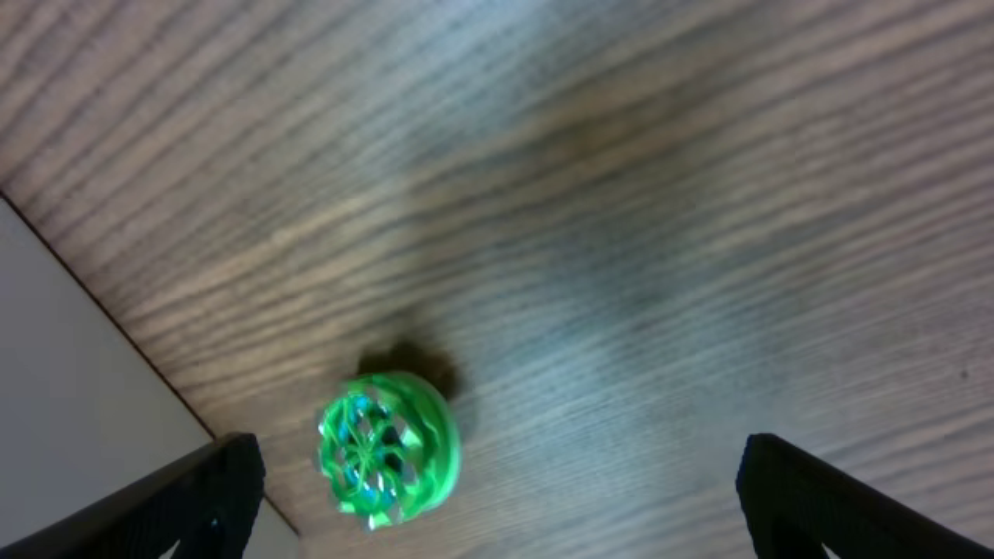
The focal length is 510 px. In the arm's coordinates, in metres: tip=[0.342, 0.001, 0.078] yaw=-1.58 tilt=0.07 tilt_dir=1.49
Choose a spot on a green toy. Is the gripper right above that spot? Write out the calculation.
Green toy: at (389, 449)
Spot straight below the gripper: (512, 275)
Gap right in the image ≈ -0.040 m
Gap up in the image ≈ -0.051 m
Image right, in the arm's axes = (cos(yaw), sin(yaw)) = (cos(-1.58), sin(-1.58)) = (-0.009, -1.000)
Image up, in the arm's axes = (-sin(yaw), cos(yaw)) = (1.000, -0.009)
Move = gap right × image right + gap up × image up = -0.040 × (-0.009, -1.000) + (-0.051) × (1.000, -0.009) = (-0.051, 0.040) m
Goal = tip + move = (0.342, 0.001) + (-0.051, 0.040) = (0.291, 0.041) m
Length of the move = √((-0.051)² + 0.040²) = 0.065 m
Lined up (within 0.02 m)? 0.065 ≥ 0.02, so no
